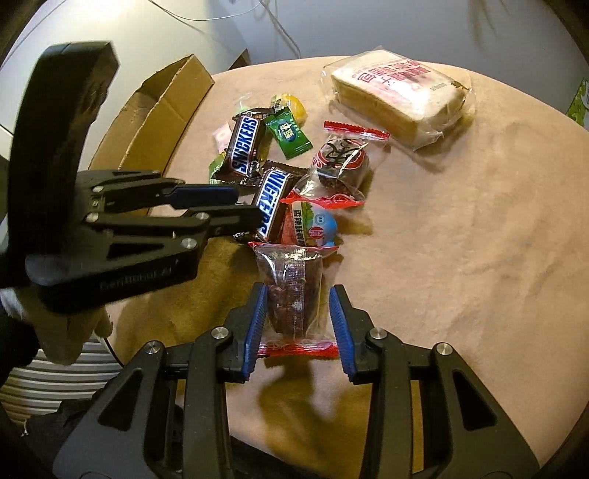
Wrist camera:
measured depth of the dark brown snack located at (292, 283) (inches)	4.8
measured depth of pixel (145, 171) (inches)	5.5
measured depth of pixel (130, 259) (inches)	2.7
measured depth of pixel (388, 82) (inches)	5.5
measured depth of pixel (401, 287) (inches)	5.0
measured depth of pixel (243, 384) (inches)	5.4
